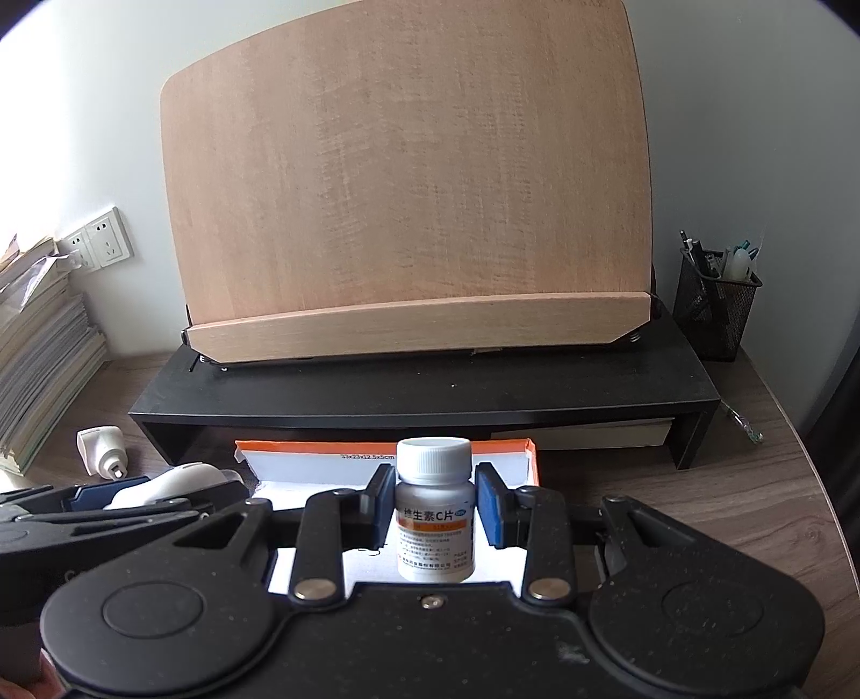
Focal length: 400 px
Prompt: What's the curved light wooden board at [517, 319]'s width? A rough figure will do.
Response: About 0.04 meters.

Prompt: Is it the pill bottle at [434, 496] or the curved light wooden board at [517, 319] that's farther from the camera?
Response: The curved light wooden board.

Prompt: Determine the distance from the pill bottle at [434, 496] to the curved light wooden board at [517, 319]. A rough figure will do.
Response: About 0.17 meters.

